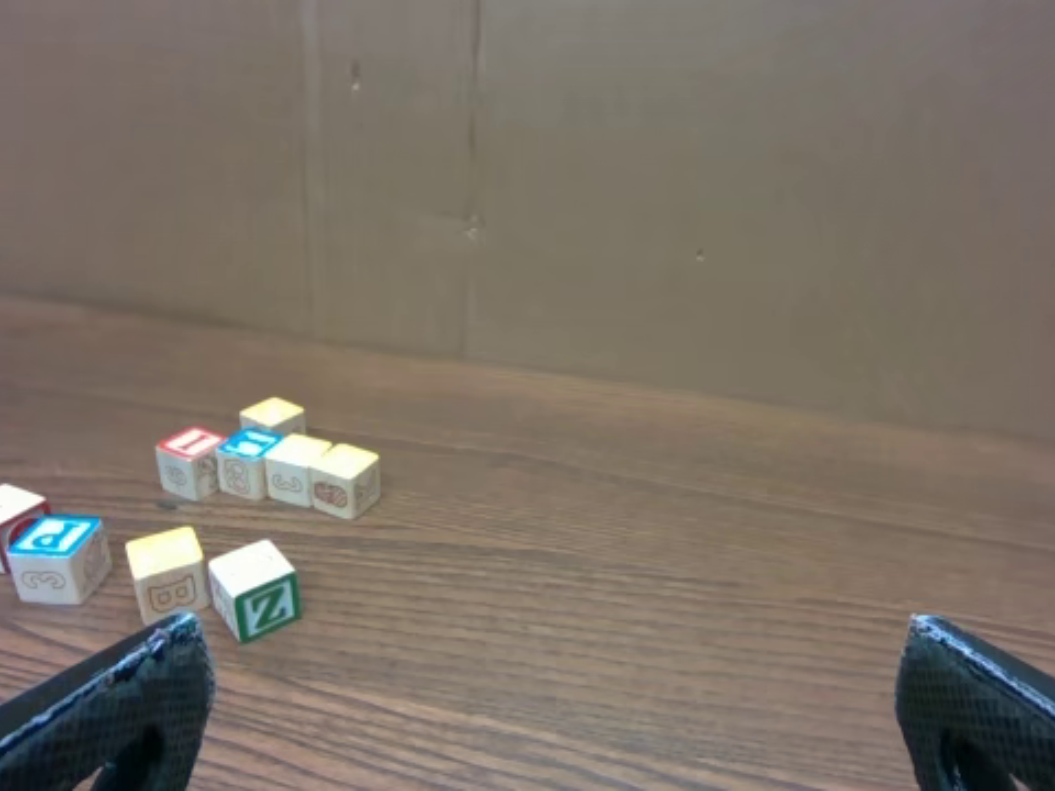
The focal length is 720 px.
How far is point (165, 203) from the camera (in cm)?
64.3
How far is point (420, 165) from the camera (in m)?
0.59
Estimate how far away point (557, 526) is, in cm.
43.2
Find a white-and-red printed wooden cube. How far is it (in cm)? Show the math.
Location: (187, 462)
Edges: (182, 498), (192, 426)
Size in the image = √((192 − 182)² + (498 − 426)²) = 73 px
Physical size ≈ 4.3 cm
Depth = focal length × physical size ÷ size in the image = 720 × 4.3 ÷ 73 = 42.4 cm
